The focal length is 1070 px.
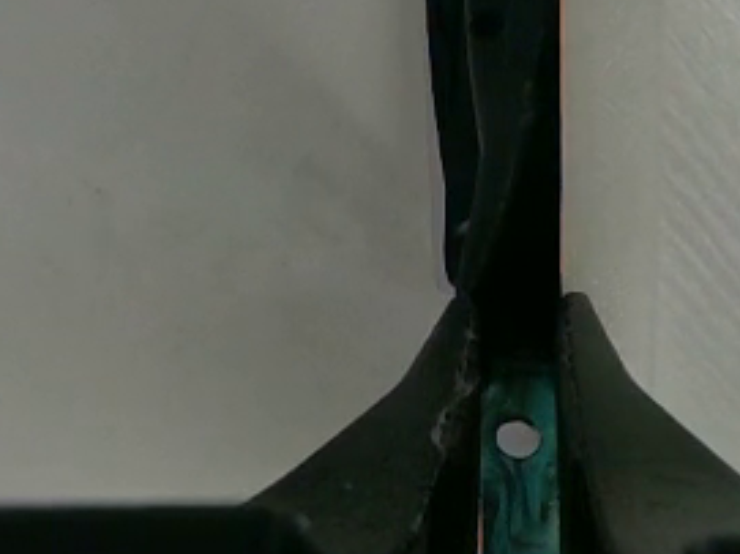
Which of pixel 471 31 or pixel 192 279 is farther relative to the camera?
pixel 192 279

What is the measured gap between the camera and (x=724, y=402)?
0.588ft

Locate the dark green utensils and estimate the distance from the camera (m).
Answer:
(509, 31), 0.135 m

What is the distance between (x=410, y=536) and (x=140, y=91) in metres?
0.102

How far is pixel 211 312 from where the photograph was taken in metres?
0.171

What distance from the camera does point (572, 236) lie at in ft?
0.541

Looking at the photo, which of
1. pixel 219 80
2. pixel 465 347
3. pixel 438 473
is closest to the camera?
pixel 438 473

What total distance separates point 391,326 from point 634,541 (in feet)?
0.350

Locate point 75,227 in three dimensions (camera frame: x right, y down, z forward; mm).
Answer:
(-43, -8, 165)

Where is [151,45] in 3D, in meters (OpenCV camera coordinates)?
(-0.030, -0.033, 0.153)

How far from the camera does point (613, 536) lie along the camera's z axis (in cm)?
7.0

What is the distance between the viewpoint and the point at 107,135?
0.521 ft

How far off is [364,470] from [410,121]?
81mm

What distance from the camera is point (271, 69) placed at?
15.5 centimetres

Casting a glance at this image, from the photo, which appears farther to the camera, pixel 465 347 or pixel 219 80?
pixel 219 80

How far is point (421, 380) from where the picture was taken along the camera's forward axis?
11.0cm

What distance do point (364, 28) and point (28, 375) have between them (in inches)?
2.96

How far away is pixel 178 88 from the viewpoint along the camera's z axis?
0.156m
